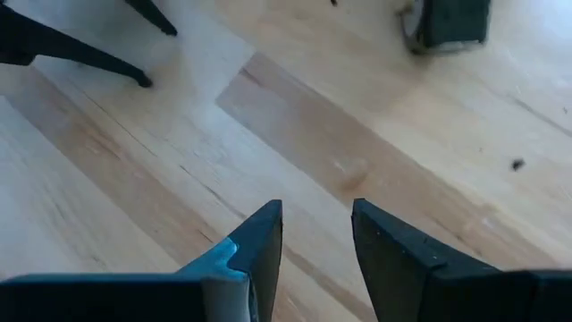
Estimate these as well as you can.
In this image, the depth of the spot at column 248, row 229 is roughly 8 centimeters.
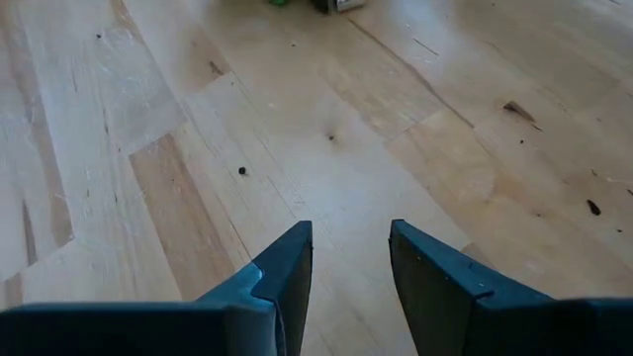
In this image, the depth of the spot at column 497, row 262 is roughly 14 centimeters.
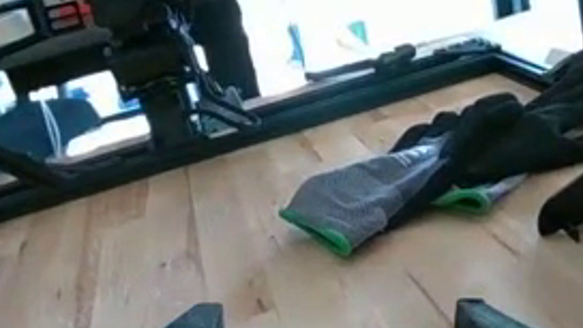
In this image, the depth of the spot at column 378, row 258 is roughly 48 centimeters.
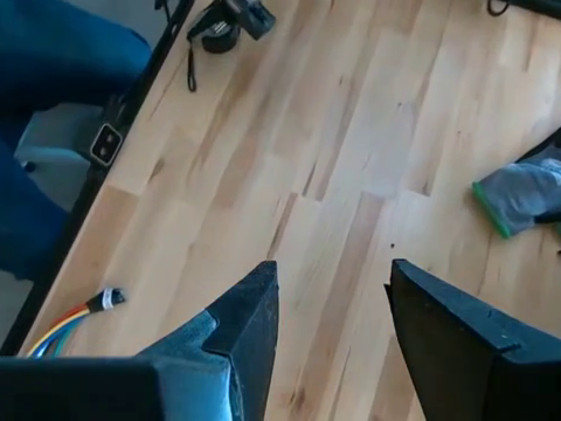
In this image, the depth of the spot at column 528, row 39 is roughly 54 centimeters.
